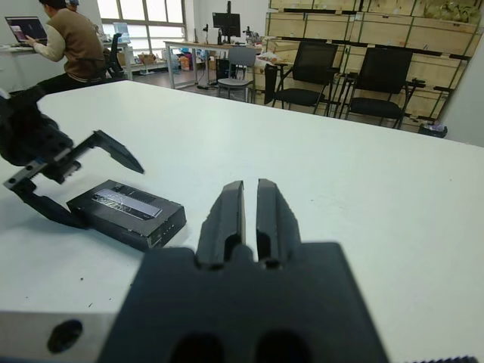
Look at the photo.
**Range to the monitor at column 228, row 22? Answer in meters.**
About 3.304 m

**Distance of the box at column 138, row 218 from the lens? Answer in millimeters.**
About 223 mm

